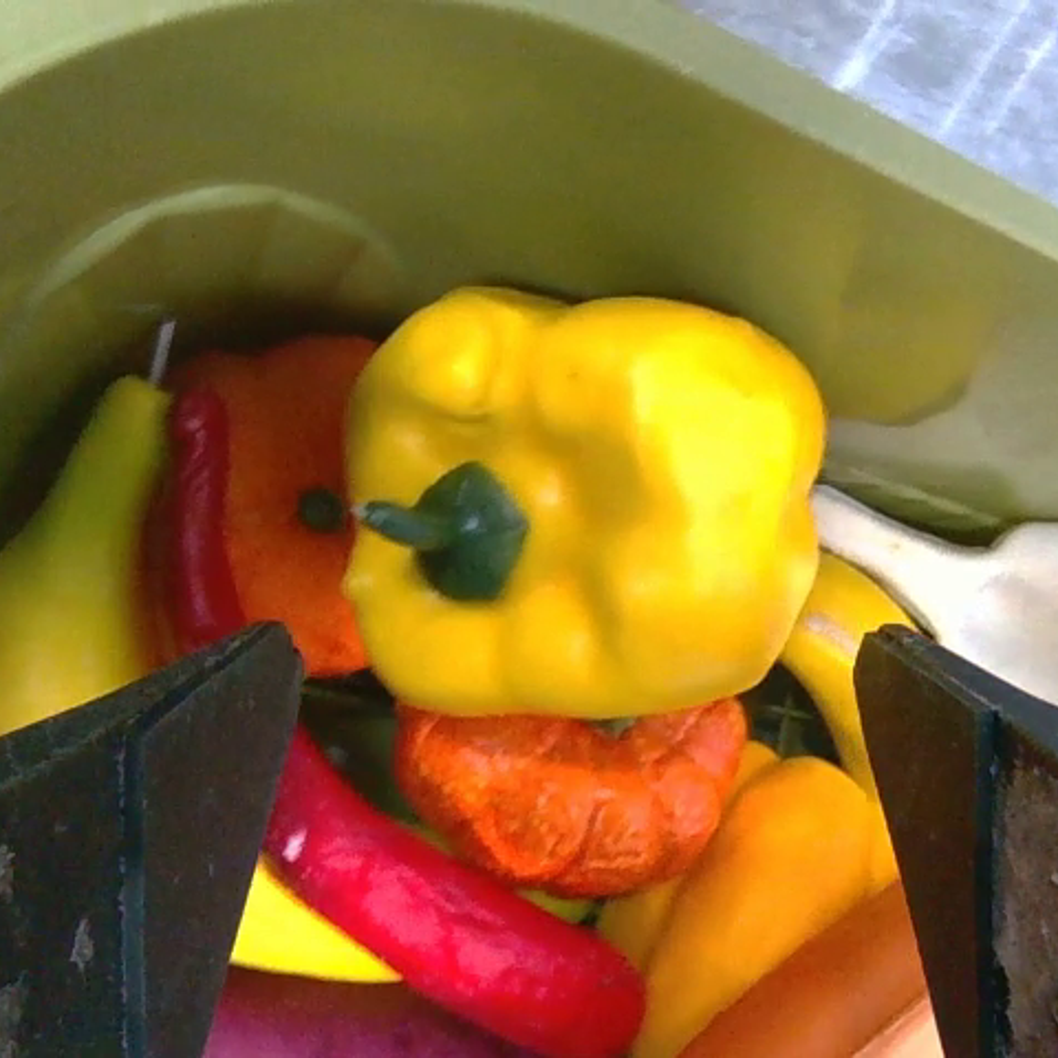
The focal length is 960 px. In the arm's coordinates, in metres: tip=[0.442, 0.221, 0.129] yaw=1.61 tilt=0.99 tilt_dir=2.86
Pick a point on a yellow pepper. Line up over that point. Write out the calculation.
Yellow pepper: pixel (589, 439)
Where the gripper would land: (573, 644)
Error right in the picture: about -0.005 m
Error up in the picture: about 0.029 m
Picture right, in the arm's axes = (cos(yaw), sin(yaw)) = (cos(1.61), sin(1.61)) = (-0.039, 0.999)
Picture up, in the arm's axes = (-sin(yaw), cos(yaw)) = (-0.999, -0.039)
Move = error right * picture right + error up * picture up = -0.005 * (-0.039, 0.999) + 0.029 * (-0.999, -0.039) = (-0.029, -0.006) m
Target = tip + move = (0.442, 0.221) + (-0.029, -0.006) = (0.413, 0.215) m
Length of the move = sqrt((-0.029)^2 + (-0.006)^2) = 0.030 m
Lined up before the move (within 0.02 m)? 0.030 >= 0.02, so no
